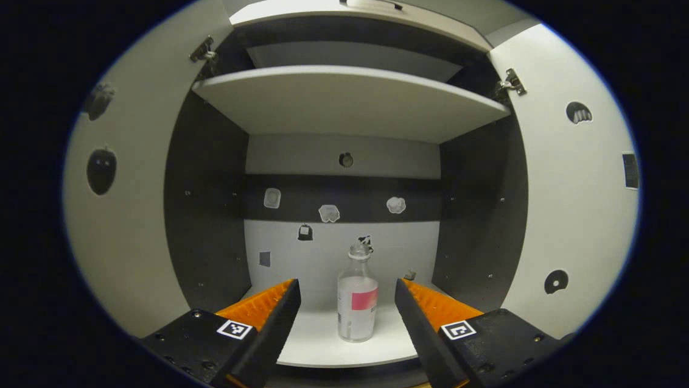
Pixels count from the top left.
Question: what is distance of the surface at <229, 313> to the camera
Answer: approximately 0.076 m

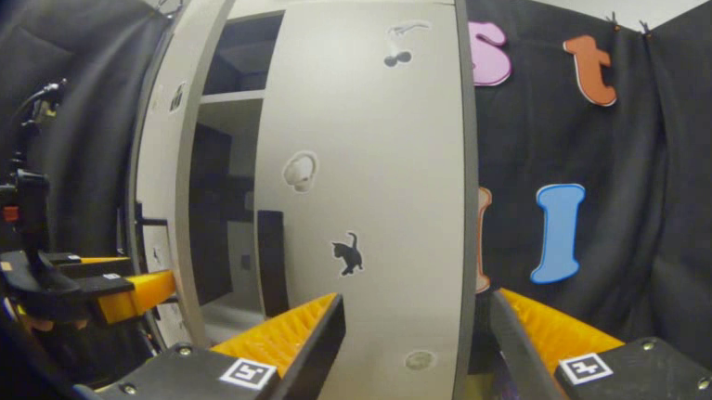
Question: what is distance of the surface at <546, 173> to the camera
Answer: approximately 0.618 m

